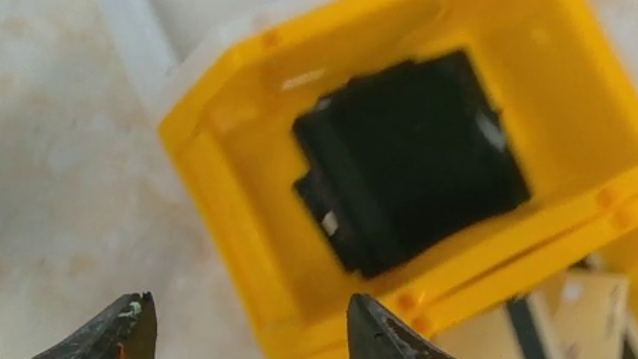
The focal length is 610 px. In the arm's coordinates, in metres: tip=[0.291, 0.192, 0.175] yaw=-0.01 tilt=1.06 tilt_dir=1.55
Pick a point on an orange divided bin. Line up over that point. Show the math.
Orange divided bin: pixel (490, 2)
Spot straight below the gripper: (243, 327)
Gap right in the image ≈ 0.114 m
Gap up in the image ≈ 0.149 m
Image right, in the arm's axes = (cos(yaw), sin(yaw)) = (cos(-0.01), sin(-0.01)) = (1.000, -0.010)
Image up, in the arm's axes = (-sin(yaw), cos(yaw)) = (0.010, 1.000)
Move = gap right * image right + gap up * image up = 0.114 * (1.000, -0.010) + 0.149 * (0.010, 1.000) = (0.115, 0.148) m
New position = tip + move = (0.291, 0.192) + (0.115, 0.148) = (0.406, 0.340) m
Distance to move = sqrt(0.115^2 + 0.148^2) = 0.187 m
Lined up to begin with (within 0.02 m)? 0.187 >= 0.02, so no
